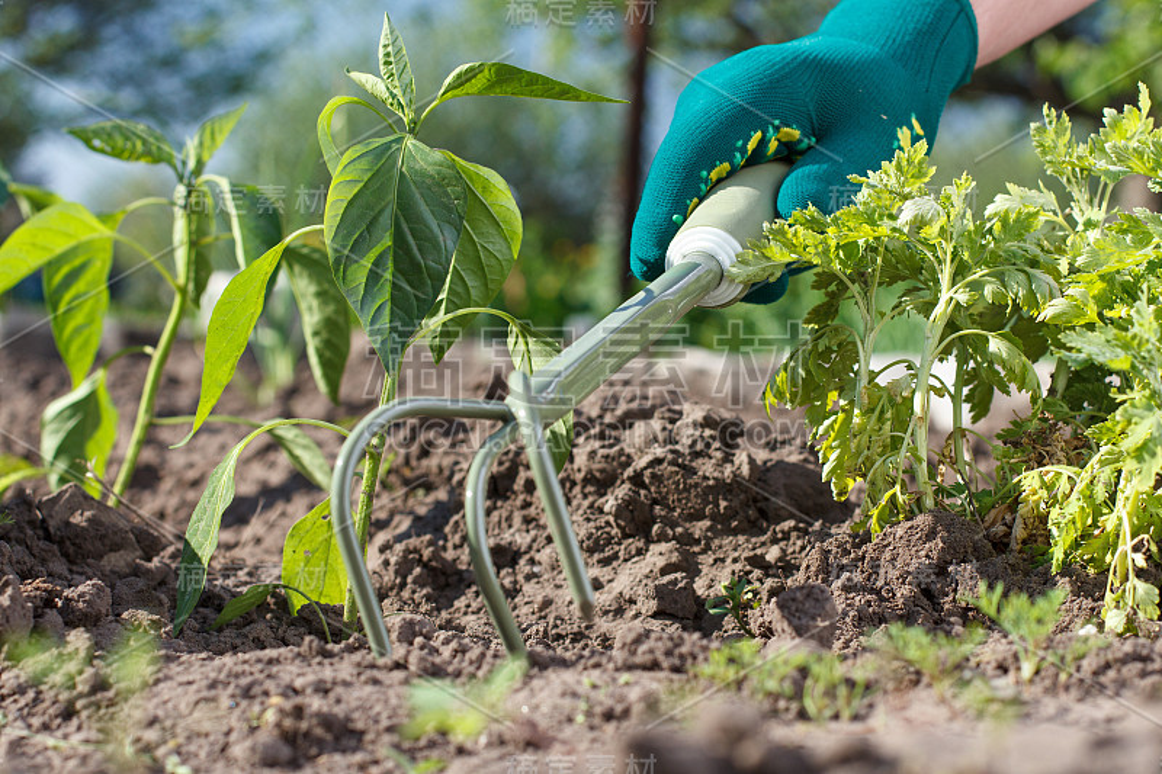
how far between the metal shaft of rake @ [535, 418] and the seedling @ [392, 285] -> Close to 7.0 cm.
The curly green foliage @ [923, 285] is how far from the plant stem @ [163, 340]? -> It comes to 35.6 cm.
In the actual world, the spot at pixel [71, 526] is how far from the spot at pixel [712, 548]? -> Looks like 25.6 cm.
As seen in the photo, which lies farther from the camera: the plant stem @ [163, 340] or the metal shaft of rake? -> The plant stem, by depth.
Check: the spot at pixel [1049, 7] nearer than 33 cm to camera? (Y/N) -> N
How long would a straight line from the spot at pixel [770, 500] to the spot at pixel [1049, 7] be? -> Just about 31.0 cm.
